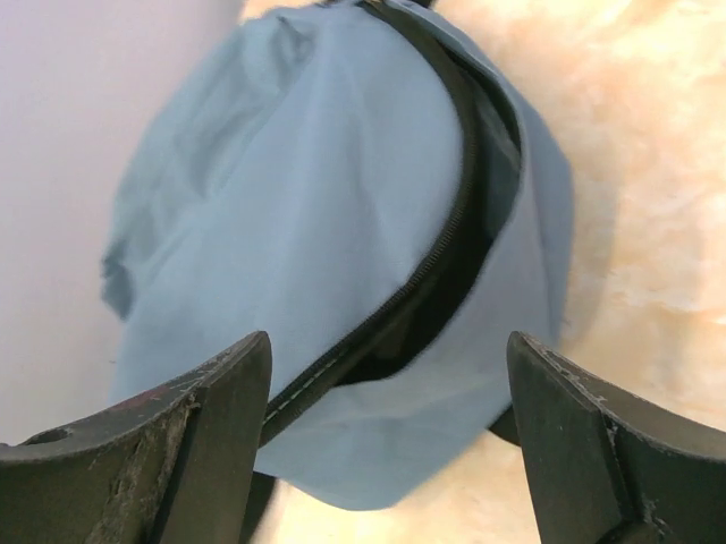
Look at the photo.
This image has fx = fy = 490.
[request] The surface at 66,75 is how far from the camera?
(A) 62.0 centimeters (B) 90.2 centimeters
[reply] A
[request] What's the camera's distance to the bag seen at 296,204?
(A) 10.7 centimeters (B) 16.5 centimeters (C) 25.6 centimeters
[reply] C
[request] How much farther from the camera is the surface at 212,103 than the surface at 243,445?
(A) 21.4 centimeters (B) 42.3 centimeters (C) 30.0 centimeters (D) 15.2 centimeters
[reply] A
[request] What is the depth value of the surface at 545,377?
(A) 5.2 centimeters (B) 11.0 centimeters
[reply] B
[request] How far away from the viewer does the surface at 629,105 sit?
(A) 27.3 centimeters (B) 44.2 centimeters
[reply] A
